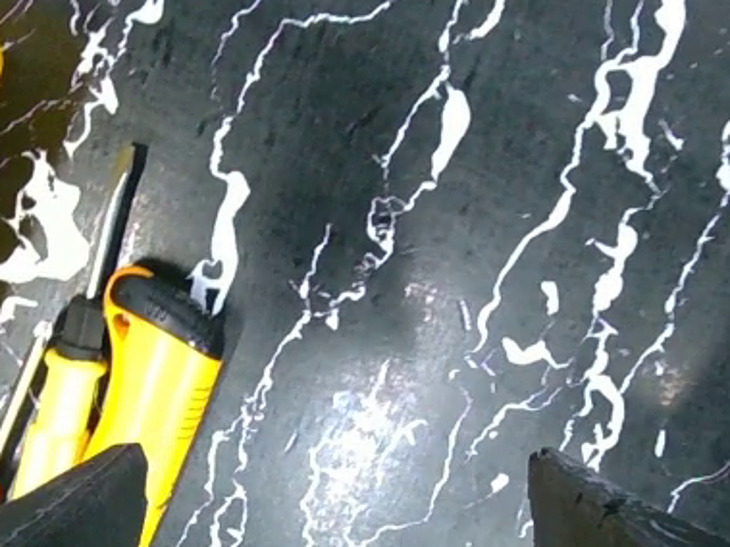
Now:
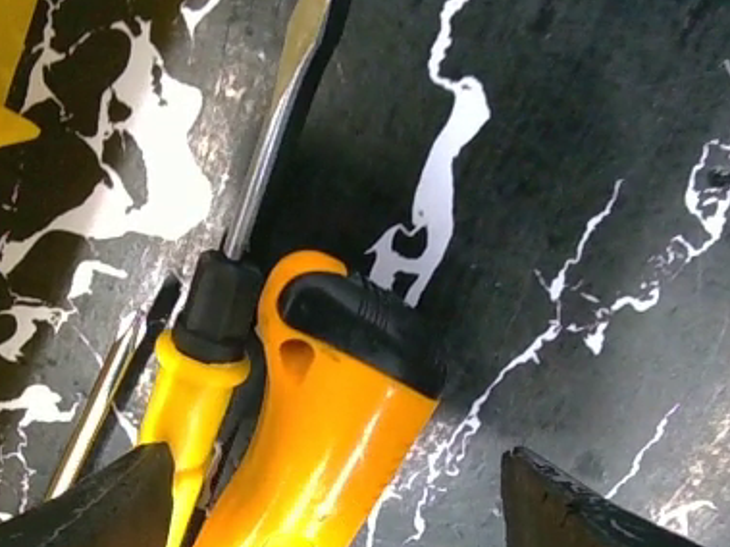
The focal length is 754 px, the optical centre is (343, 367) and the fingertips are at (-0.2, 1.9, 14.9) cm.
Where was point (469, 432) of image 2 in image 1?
[265, 388]
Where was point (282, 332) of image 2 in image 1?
[112, 310]
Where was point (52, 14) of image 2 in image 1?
out of view
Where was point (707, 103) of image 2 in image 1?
[368, 178]
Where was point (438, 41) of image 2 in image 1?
[214, 153]
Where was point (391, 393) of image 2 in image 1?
[192, 358]
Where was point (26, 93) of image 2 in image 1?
out of view
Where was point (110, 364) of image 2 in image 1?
[26, 366]
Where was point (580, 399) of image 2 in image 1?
[330, 360]
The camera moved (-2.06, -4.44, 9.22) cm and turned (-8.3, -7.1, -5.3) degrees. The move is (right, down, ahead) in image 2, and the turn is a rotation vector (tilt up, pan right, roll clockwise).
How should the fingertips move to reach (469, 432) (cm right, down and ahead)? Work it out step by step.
Match in image 1: (265, 388)
Lens distortion: small
With the camera's turn undone = (265, 388) rotated by (8.3, 7.1, 5.3) degrees = (362, 276)
Shift in y = 276 − 432 = -156 px
Pixels from centre = 276 − 367 = -91 px
Depth = (focal length × move down − pixels from centre × move ahead) ÷ shift = (754 × (-4.44) − (-91) × 9.22) ÷ (-156) = (-3347.76 − (-839.02)) ÷ (-156) = -2508.74 ÷ (-156) = 16.1 cm
Right of the camera = (x − centre x) × depth ÷ focal length = (469 − 343) × 16.1 ÷ 754 = 2.7 cm
Down from the camera = (y − centre y) × depth ÷ focal length = (432 − 367) × 16.1 ÷ 754 = 1.4 cm
Offset = (right, down, depth) − fingertips = (2.7, 1.4, 16.1) − (-0.2, 1.9, 14.9) = (2.9, -0.5, 1.2) cm
Between the fingers? maybe
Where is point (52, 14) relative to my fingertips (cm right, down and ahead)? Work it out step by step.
Match in image 1: out of view, so can't triangulate
Estimated depth ≈ 13.5 cm
Right of the camera = (x − centre x) × depth ÷ focal length = (52 − 343) × 13.5 ÷ 754 = -5.2 cm
Down from the camera = (y − centre y) × depth ÷ focal length = (14 − 367) × 13.5 ÷ 754 = -6.3 cm
Offset = (right, down, depth) − fingertips = (-5.2, -6.3, 13.5) − (-0.2, 1.9, 14.9) = (-5.0, -8.2, -1.4) cm
Between the fingers? no
